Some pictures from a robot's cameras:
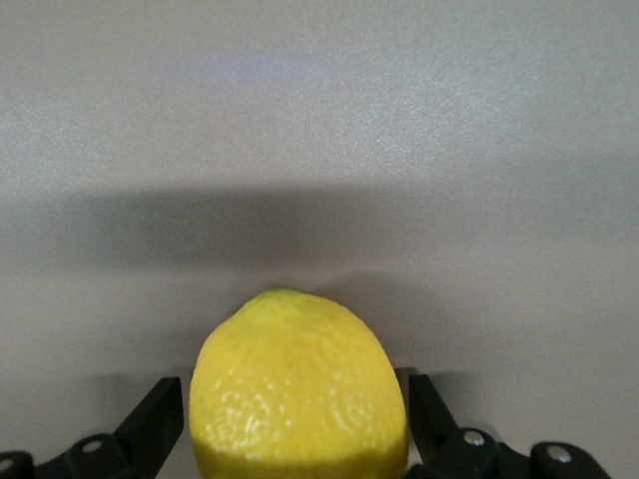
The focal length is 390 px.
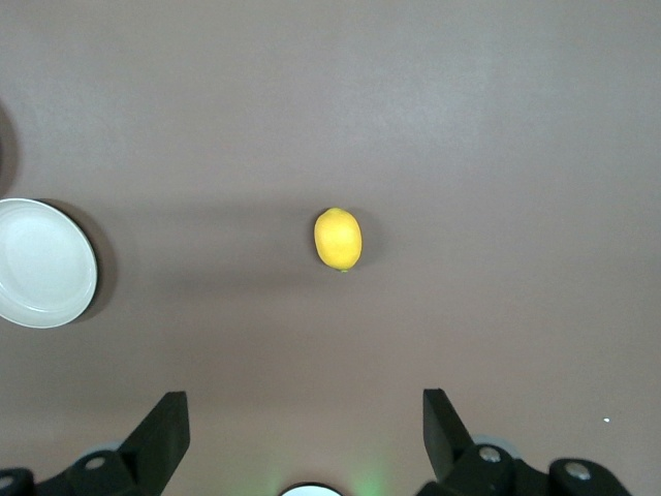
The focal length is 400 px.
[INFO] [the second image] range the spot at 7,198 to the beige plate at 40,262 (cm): 10.1
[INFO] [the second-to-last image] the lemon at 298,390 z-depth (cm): 9.8
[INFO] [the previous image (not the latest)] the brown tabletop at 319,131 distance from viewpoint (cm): 13.2
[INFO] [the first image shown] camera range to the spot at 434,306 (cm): 14.2
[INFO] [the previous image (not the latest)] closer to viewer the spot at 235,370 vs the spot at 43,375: spot at 235,370
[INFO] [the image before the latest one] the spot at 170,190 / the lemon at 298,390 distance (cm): 8.3
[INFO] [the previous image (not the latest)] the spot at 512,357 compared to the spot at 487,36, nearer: spot at 487,36
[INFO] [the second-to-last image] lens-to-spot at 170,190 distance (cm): 13.7
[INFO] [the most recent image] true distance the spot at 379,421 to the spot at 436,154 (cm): 43.1
